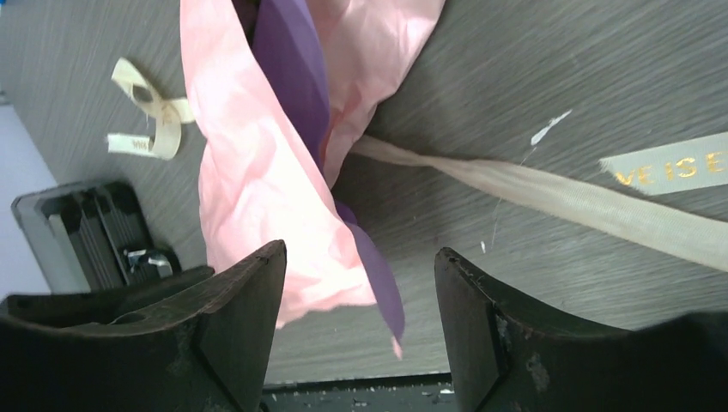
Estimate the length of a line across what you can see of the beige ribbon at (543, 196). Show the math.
True size ~ 2.4 cm
Endpoints: (539, 210), (550, 174)
Apparent size = sqrt((550 - 539)**2 + (210 - 174)**2) = 38 px
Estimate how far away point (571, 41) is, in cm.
19.1
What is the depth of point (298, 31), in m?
0.186
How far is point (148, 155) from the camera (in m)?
0.477
